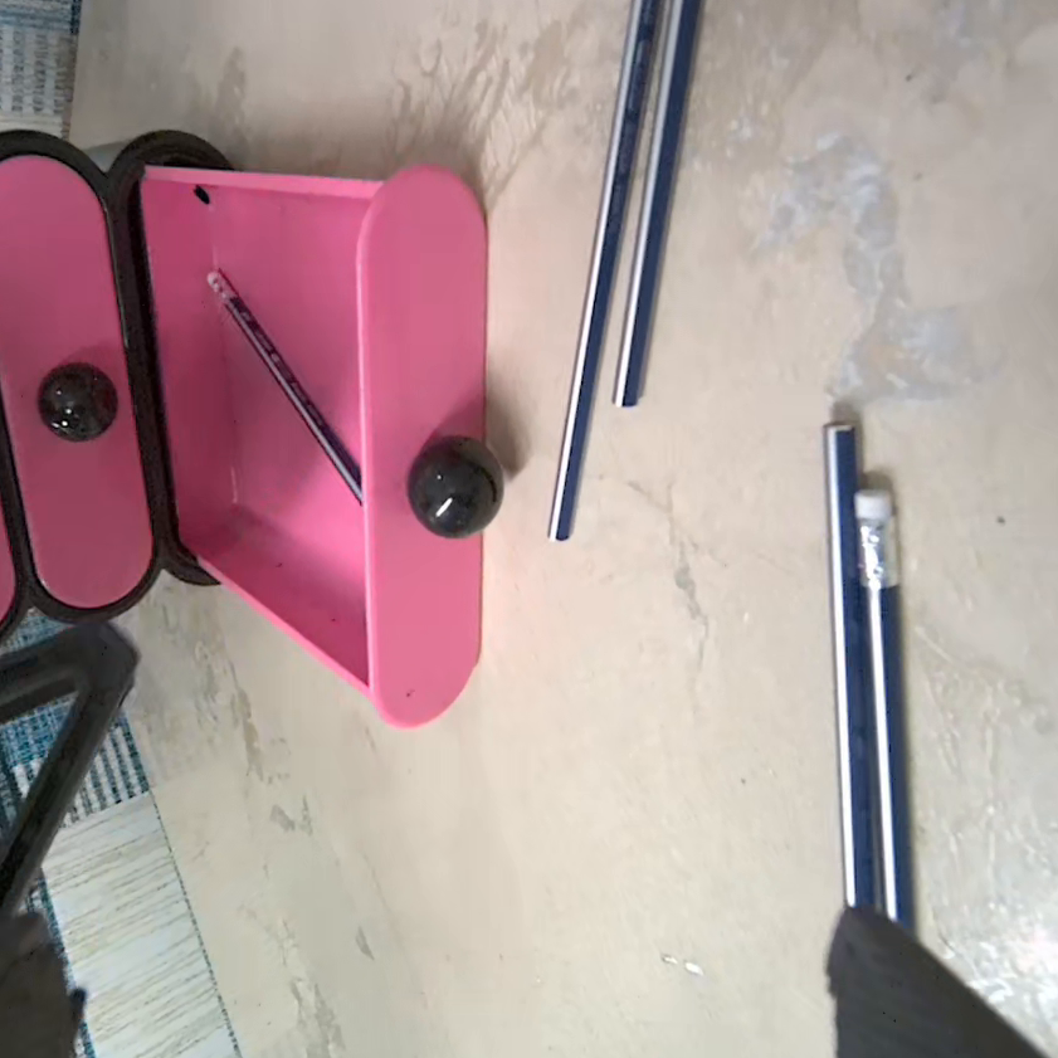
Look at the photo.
> How far does the shiny black ball knob at pixel (456, 477) lie from the point of view of this shot (millimeters)? Leave out the unit.
263
> Width across the shiny black ball knob at pixel (456, 477), please. Report lengths in millimeters. Leave out the unit.
30
